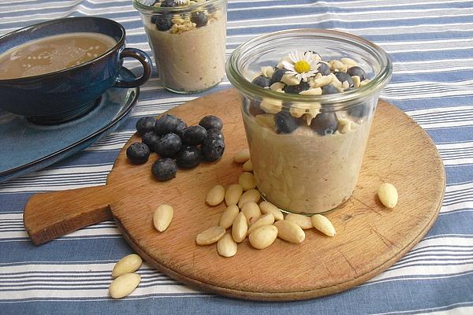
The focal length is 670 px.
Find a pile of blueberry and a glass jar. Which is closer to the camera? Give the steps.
Pile of blueberry: at (176, 143), depth: about 43.4 cm
Glass jar: at (316, 120), depth: about 35.0 cm
Compare the depths: 35.0 < 43.4
Answer: glass jar
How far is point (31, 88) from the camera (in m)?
0.43
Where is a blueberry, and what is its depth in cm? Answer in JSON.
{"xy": [325, 123], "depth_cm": 35.0}
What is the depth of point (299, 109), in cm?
34.6
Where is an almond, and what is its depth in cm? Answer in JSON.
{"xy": [127, 265], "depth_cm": 37.0}
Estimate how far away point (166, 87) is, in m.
0.54
